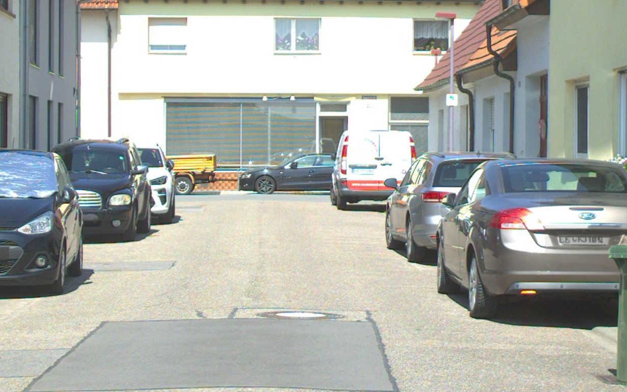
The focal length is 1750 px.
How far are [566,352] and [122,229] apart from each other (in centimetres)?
1488

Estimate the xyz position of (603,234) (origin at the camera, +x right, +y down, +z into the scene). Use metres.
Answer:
(2.45, 0.32, 14.84)

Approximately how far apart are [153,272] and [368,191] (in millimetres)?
20279

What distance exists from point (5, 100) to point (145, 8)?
91.1 feet

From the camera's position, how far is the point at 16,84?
109 ft

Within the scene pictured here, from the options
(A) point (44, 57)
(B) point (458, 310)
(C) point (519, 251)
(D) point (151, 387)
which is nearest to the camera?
(D) point (151, 387)

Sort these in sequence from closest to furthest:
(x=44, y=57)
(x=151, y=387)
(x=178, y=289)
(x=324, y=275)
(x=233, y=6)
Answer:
(x=151, y=387) < (x=178, y=289) < (x=324, y=275) < (x=44, y=57) < (x=233, y=6)

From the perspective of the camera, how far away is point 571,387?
37.0ft

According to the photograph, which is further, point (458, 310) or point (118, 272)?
point (118, 272)

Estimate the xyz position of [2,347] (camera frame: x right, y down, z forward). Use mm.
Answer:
(-2371, 1146, 13303)

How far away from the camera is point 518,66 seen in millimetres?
32826

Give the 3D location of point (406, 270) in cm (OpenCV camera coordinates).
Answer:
(115, 91, 2155)

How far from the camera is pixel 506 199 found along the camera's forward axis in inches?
611

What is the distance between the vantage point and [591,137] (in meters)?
27.5

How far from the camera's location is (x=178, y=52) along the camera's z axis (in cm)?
5912

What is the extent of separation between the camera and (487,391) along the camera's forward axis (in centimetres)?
1092

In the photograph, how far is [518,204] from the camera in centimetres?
1525

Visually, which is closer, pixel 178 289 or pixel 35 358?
pixel 35 358

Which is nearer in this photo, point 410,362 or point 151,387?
point 151,387

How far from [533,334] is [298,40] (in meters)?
49.5

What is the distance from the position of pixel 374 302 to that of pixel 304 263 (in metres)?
5.14

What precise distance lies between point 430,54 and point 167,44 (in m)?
8.98

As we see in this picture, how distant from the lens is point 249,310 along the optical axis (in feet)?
52.0
